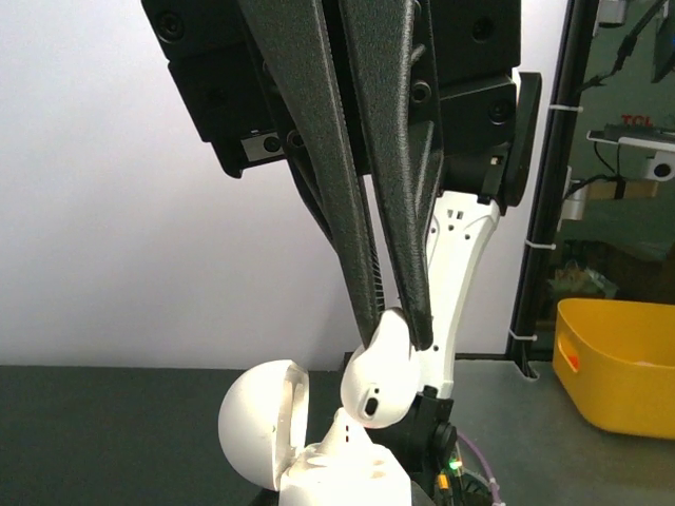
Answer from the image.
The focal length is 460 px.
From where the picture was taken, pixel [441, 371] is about 16.5 inches away.
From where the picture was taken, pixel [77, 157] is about 26.6 inches away.
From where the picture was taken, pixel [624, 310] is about 28.9 inches away.
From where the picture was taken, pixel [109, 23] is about 24.6 inches away.
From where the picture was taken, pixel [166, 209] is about 27.7 inches away.
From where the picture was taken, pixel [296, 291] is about 29.5 inches away.
